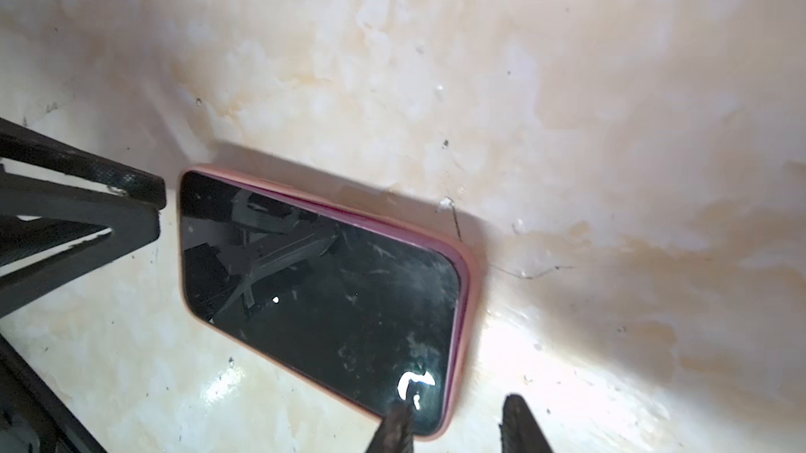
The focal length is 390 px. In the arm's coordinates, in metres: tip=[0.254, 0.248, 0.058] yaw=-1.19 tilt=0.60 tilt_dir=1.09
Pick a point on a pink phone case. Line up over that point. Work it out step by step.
Pink phone case: at (388, 226)
Where the gripper would land: (504, 346)
Error right in the image ≈ -0.041 m
Error up in the image ≈ 0.040 m
Image right, in the arm's axes = (cos(yaw), sin(yaw)) = (cos(-1.19), sin(-1.19)) = (0.372, -0.928)
Image up, in the arm's axes = (-sin(yaw), cos(yaw)) = (0.928, 0.372)
Move = error right · image right + error up · image up = -0.041 · (0.372, -0.928) + 0.040 · (0.928, 0.372) = (0.022, 0.053) m
Goal = tip + move = (0.254, 0.248) + (0.022, 0.053) = (0.276, 0.301) m
Length of the move = √(0.022² + 0.053²) = 0.057 m
Lined up before moving (within 0.02 m)? 0.057 ≥ 0.02, so no
